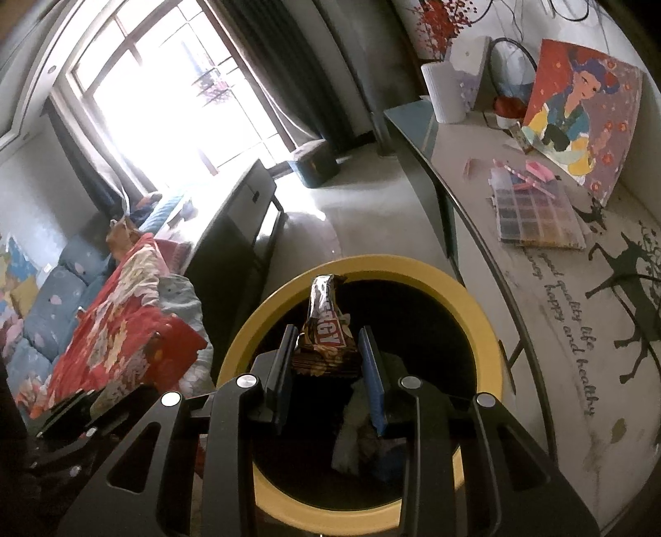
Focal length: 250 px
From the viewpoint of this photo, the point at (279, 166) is 207cm away.
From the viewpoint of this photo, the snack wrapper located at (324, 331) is 12cm away.
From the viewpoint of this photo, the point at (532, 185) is 29cm away.
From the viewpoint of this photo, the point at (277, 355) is 9cm away.
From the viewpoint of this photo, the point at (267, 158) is 211cm away.
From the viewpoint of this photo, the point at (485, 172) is 40cm away.
